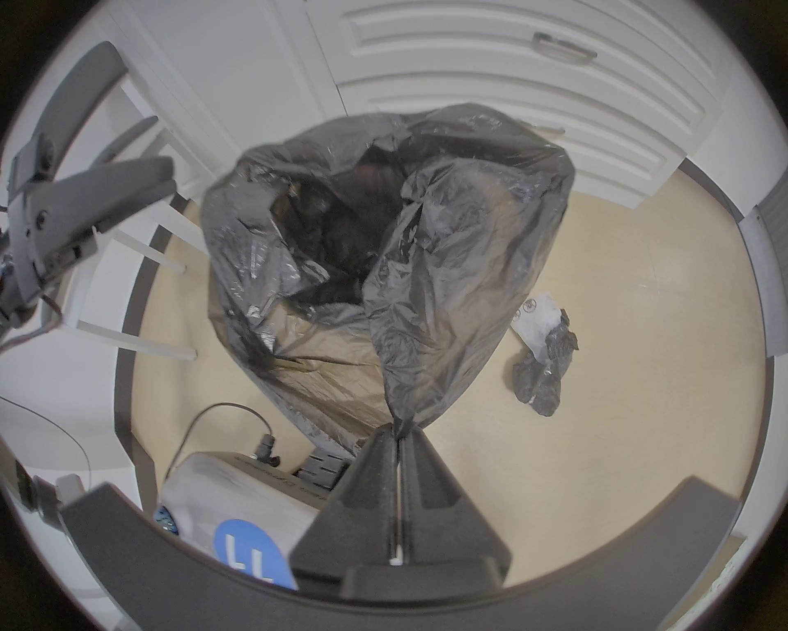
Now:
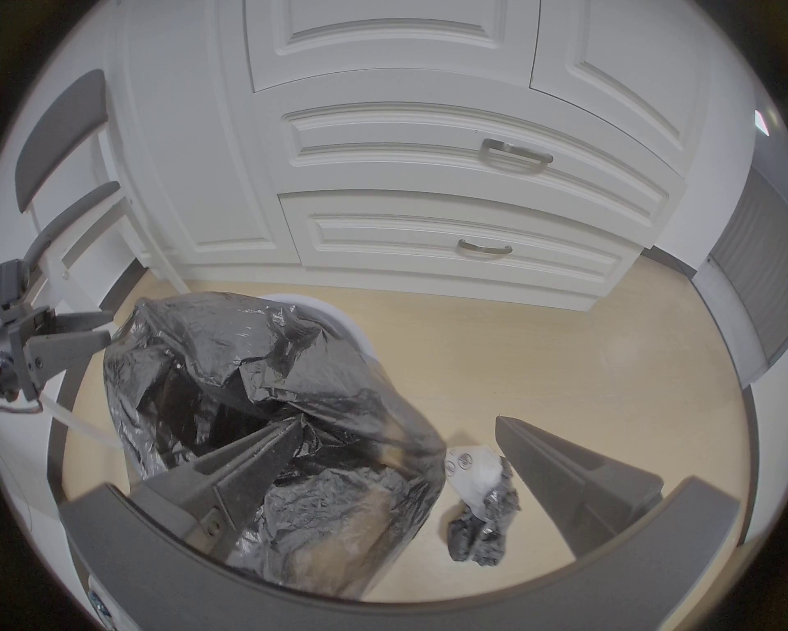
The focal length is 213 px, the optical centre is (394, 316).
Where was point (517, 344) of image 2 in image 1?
[569, 223]
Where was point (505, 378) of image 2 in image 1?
[558, 251]
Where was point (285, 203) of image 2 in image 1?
[343, 92]
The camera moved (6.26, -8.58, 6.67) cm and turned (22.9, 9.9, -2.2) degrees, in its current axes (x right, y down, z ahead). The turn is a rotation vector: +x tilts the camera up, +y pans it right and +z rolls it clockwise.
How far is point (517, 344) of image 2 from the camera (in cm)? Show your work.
In image 1: (569, 223)
Lens distortion: too large to triangulate
Depth by eye ≈ 45.0 cm
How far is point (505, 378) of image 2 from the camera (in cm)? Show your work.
In image 1: (558, 251)
Lens distortion: too large to triangulate
Depth by eye ≈ 40.0 cm
